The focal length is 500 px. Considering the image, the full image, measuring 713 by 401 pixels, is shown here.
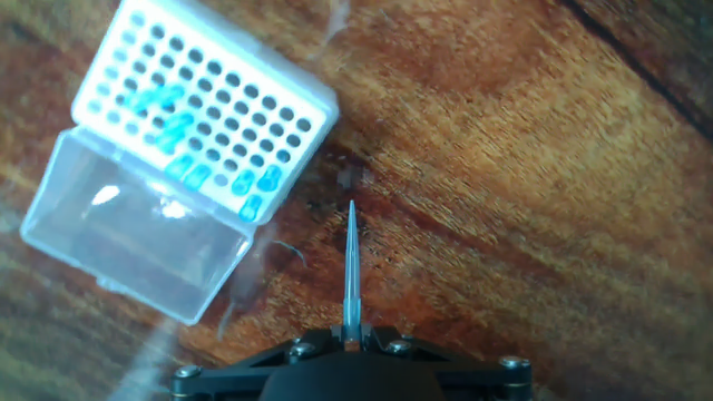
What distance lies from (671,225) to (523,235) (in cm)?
10.1

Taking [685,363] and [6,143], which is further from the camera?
[685,363]

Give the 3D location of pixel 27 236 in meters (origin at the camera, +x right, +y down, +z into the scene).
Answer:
(-0.205, 0.025, 0.312)

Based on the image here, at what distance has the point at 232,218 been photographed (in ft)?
0.951

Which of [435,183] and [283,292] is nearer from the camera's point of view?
[435,183]

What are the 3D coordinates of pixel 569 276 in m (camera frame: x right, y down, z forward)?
(0.150, 0.058, 0.361)

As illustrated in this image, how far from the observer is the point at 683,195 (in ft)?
1.114

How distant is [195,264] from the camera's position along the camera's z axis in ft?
1.150

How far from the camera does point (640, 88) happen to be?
31.3 centimetres

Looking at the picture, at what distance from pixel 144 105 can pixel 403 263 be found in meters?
0.197

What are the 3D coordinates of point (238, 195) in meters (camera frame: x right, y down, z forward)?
(-0.065, 0.000, 0.272)

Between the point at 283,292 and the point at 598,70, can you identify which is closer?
the point at 598,70

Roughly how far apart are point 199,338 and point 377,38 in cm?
25.2

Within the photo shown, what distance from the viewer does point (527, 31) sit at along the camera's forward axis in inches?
11.83

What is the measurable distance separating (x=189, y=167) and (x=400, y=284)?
0.568ft

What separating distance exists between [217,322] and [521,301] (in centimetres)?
22.4

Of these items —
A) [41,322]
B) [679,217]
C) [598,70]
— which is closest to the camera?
[598,70]

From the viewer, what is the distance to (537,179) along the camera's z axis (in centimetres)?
33.4

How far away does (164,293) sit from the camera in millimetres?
349

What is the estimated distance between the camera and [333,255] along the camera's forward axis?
35.5 cm

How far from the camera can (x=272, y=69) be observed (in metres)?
0.256

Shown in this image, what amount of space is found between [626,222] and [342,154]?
200mm

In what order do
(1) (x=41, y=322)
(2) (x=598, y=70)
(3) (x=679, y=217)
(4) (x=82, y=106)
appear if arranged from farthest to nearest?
(1) (x=41, y=322), (3) (x=679, y=217), (2) (x=598, y=70), (4) (x=82, y=106)
